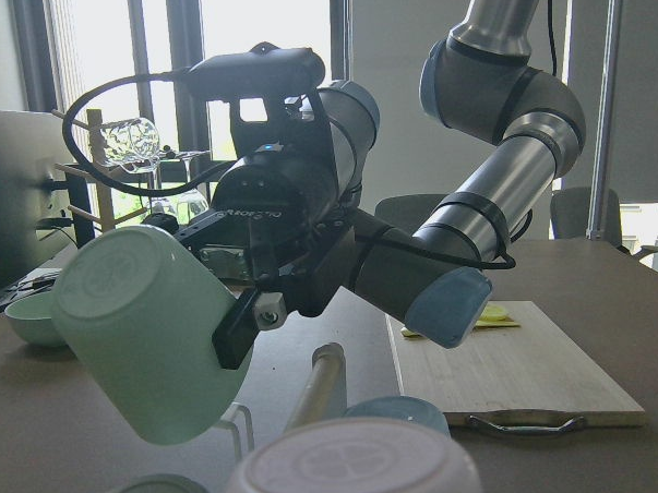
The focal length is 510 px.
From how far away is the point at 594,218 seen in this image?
4.245 ft

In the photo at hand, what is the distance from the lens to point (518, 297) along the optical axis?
2.926 feet

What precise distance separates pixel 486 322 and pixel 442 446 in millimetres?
628

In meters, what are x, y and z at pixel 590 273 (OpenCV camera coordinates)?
(0.521, 0.053, 1.016)

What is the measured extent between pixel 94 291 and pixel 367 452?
15.7cm

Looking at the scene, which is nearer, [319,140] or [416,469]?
[416,469]

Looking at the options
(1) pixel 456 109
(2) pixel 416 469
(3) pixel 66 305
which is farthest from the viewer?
(1) pixel 456 109

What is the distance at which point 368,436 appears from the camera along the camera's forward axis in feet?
0.46

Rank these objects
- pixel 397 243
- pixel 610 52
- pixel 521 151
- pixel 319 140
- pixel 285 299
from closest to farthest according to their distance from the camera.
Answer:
pixel 285 299, pixel 319 140, pixel 397 243, pixel 521 151, pixel 610 52

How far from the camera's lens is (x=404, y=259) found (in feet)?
1.40

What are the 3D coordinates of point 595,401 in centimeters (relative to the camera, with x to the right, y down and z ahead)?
(27.7, 16.2, 52.9)

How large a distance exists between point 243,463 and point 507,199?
40.9cm

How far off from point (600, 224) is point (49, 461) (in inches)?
50.42

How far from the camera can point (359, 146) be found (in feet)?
1.38

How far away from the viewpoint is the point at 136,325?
224 mm

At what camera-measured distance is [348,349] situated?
0.70 m

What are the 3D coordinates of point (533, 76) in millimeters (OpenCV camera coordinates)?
(234, -195, 588)

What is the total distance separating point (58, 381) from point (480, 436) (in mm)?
506

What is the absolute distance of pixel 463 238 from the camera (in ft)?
1.48

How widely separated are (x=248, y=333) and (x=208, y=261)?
0.223ft

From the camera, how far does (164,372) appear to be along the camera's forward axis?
0.24 metres

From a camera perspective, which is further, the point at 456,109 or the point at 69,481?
the point at 456,109
